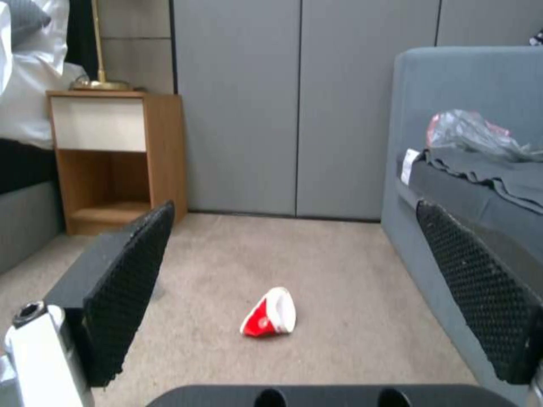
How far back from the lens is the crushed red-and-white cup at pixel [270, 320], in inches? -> 26.0
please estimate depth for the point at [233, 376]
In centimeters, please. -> 55.9
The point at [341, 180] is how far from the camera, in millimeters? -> 1284
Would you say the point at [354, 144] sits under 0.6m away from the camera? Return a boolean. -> False
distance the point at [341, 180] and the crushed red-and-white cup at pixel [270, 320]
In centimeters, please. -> 76.8
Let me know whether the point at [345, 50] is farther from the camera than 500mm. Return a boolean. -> True
